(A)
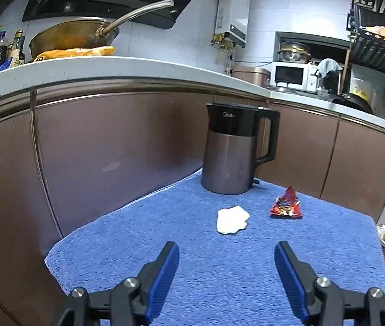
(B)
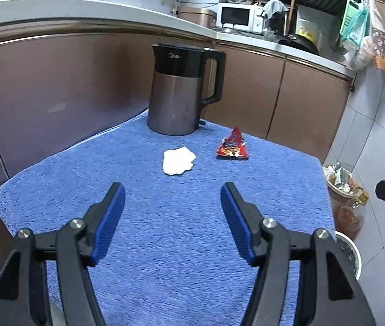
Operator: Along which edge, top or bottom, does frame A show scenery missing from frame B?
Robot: top
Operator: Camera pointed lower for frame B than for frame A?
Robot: yes
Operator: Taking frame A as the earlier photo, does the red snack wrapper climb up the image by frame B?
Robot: yes
